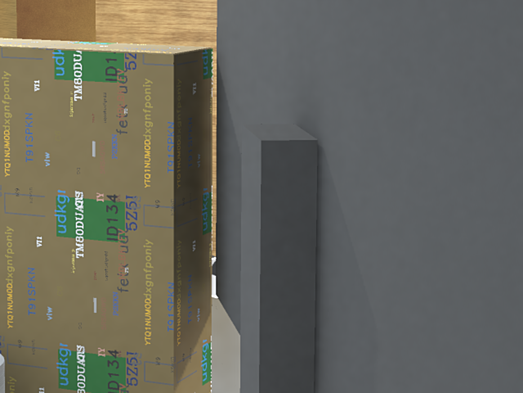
**Estimate the distance from the camera to point (38, 173). Give it in millimetres. Digits only.**
1022

**Which one is more distant from the lens: point (105, 311) or point (401, 249)?**
point (105, 311)

**Depth estimate for point (209, 39), please. Give it in millimetres. Digits only.**
4541

**I'd like to know which is nearer the camera: point (35, 294) or point (521, 338).**
point (521, 338)

**How far is point (168, 3) from where the picture was taken (millimetres)? Digits only.**
4564

